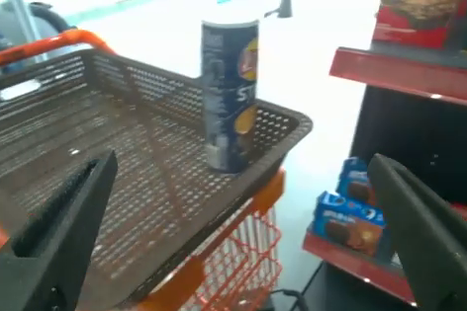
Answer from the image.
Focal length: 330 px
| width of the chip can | 63 mm |
